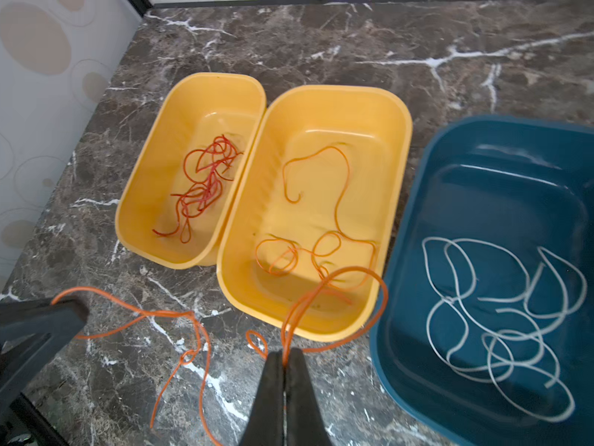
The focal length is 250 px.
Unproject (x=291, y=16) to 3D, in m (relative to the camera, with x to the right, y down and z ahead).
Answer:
(-0.010, -0.323, 0.414)

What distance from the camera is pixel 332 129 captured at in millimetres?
328

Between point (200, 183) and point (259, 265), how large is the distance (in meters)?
0.140

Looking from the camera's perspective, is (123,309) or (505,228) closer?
(505,228)

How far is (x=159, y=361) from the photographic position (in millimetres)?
321

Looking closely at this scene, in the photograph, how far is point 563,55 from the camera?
288 mm

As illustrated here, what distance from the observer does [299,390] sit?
7.2 cm

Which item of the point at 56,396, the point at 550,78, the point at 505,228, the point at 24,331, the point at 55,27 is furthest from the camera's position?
the point at 55,27

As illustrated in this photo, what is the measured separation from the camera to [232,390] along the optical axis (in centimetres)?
28.8

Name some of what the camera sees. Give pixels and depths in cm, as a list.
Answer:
- small knot [188, 355]: 31.3 cm
- blue tray [469, 154]: 26.6 cm

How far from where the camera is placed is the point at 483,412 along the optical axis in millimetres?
222

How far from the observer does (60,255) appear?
0.419 meters

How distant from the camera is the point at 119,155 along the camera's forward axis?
442mm

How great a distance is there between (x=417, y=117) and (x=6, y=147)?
703 millimetres

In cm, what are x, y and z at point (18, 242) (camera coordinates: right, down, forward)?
(-57.6, 3.8, 48.8)

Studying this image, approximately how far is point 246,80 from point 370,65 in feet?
0.570

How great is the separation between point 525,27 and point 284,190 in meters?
0.341

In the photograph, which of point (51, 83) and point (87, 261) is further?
point (51, 83)
